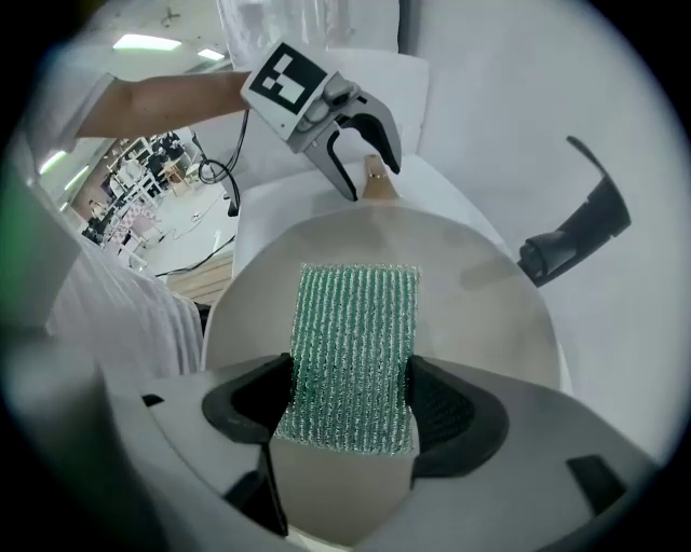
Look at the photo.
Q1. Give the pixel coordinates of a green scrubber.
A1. (355, 345)

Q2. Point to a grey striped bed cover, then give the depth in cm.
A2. Not visible

